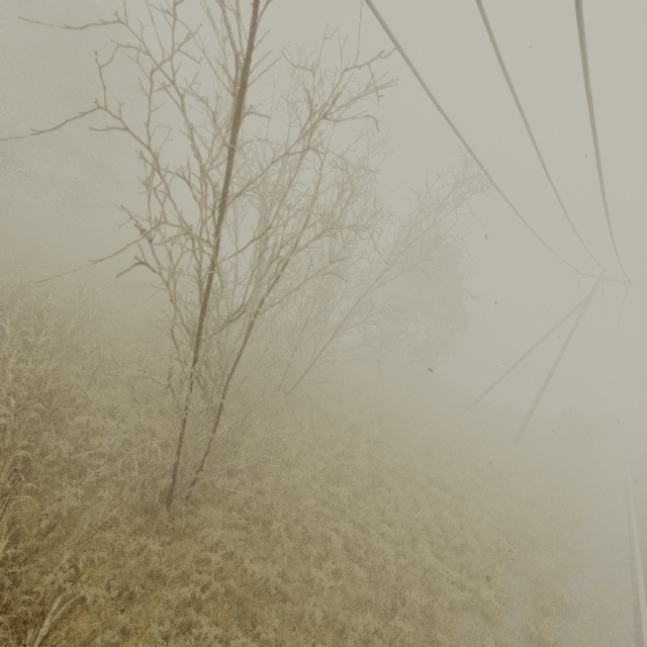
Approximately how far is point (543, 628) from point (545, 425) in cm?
2539

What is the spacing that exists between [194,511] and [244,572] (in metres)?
1.80

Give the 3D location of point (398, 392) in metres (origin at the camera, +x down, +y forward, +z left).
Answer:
(4.61, 21.53, -5.01)

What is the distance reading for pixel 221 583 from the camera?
22.0 ft

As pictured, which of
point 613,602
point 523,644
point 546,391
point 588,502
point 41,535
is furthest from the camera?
point 546,391

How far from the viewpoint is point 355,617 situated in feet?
24.1

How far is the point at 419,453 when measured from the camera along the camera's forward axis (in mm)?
15289

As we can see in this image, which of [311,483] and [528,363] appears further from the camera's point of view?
[528,363]

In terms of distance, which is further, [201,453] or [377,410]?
[377,410]

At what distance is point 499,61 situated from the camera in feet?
17.3

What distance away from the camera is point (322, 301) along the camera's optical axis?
13000mm

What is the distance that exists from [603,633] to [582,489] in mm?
11787

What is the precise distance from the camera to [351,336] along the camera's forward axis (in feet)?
110

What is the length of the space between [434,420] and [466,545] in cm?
881

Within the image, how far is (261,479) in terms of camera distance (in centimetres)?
966

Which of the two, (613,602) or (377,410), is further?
(377,410)

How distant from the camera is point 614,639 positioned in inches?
374

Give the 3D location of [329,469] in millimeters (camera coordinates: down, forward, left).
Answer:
(5144, 11391, -196)

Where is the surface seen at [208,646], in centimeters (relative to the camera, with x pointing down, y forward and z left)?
(573, 574, 204)

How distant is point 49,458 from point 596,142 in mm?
13163

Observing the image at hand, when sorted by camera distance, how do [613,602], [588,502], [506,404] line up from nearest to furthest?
[613,602], [588,502], [506,404]
